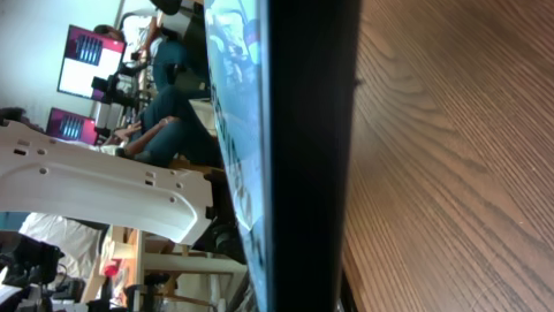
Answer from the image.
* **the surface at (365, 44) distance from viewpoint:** 0.492 meters
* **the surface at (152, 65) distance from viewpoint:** 2.776 meters
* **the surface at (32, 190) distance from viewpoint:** 0.315 meters
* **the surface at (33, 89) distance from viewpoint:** 3.414 meters
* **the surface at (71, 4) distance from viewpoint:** 3.289 meters
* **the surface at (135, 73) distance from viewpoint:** 2.601 meters
